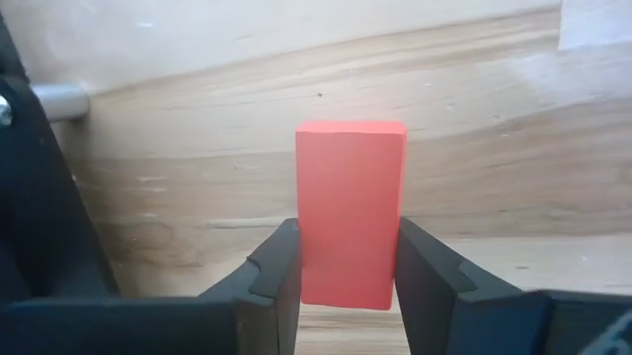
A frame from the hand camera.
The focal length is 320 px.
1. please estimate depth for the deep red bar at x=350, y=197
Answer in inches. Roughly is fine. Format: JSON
{"answer_in": 4}
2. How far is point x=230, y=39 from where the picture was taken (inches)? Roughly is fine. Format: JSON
{"answer_in": 4}
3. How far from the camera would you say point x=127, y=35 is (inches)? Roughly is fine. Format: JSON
{"answer_in": 4}
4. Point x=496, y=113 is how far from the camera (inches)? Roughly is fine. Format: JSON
{"answer_in": 4}
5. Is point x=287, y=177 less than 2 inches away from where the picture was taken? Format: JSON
{"answer": false}
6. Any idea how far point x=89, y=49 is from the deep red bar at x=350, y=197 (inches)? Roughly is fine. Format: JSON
{"answer_in": 4}
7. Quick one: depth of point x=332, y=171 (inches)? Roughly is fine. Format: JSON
{"answer_in": 4}
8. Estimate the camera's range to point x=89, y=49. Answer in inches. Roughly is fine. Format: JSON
{"answer_in": 4}
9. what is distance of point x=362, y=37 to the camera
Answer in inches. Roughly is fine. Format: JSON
{"answer_in": 4}
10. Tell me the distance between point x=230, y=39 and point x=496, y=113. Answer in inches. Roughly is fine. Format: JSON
{"answer_in": 3}
